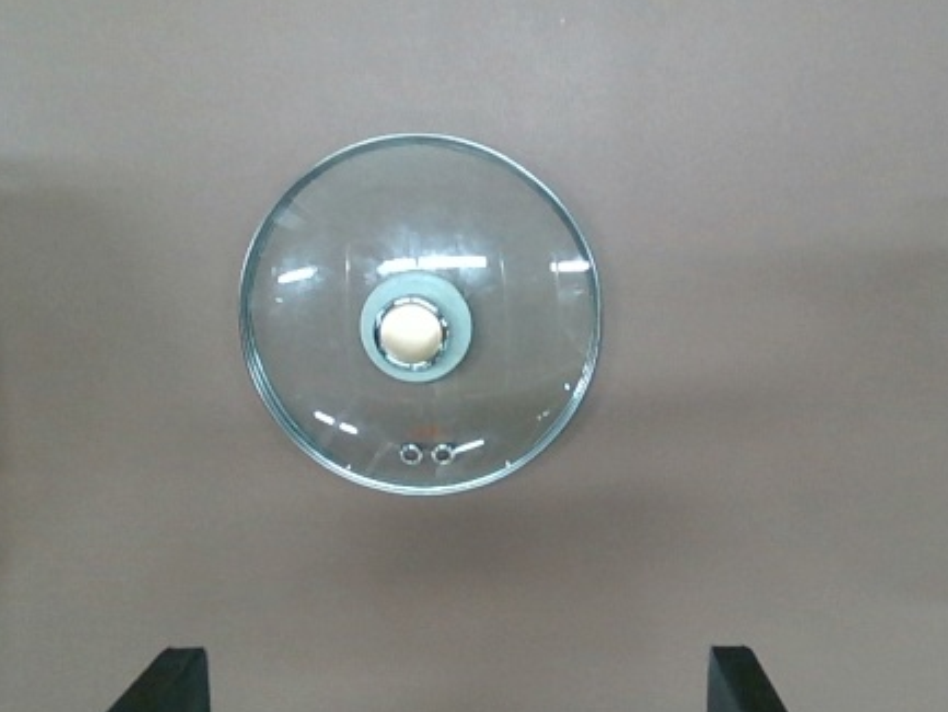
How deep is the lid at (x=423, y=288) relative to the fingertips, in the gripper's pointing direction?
0.371 meters
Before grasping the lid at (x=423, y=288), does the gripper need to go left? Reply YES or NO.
YES
